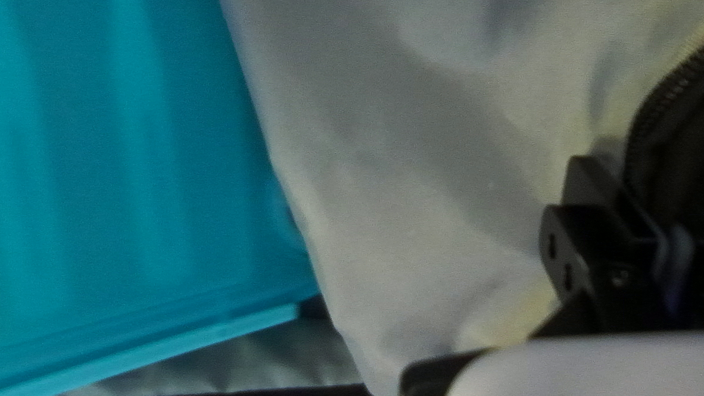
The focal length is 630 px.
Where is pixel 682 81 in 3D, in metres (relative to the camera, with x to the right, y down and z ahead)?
(0.066, -0.023, 0.124)

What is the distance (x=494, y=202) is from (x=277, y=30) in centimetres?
8.7

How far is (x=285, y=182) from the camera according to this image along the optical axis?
0.681 feet

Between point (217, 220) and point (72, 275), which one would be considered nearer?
point (72, 275)

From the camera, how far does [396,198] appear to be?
0.633 ft

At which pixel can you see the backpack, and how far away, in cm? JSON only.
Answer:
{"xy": [470, 122], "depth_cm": 18.8}

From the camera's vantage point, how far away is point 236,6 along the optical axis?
7.95 inches

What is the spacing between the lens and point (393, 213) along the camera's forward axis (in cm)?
19.3

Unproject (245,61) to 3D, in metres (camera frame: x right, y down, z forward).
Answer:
(-0.035, -0.045, 0.207)

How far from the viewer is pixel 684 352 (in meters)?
0.08

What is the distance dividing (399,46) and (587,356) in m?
0.14

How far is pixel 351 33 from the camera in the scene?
199 millimetres

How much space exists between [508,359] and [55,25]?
0.550ft

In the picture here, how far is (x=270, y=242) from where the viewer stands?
22.0 cm

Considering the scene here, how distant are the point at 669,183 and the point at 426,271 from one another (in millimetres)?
78

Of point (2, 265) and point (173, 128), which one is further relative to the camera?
point (173, 128)

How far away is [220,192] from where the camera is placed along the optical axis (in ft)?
0.70

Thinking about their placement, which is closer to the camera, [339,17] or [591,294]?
[591,294]
